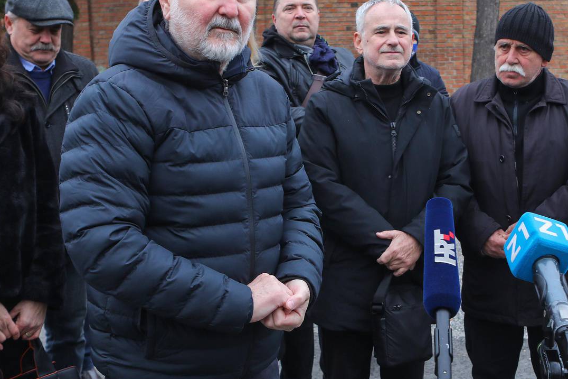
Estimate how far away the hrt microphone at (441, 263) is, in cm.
230.7
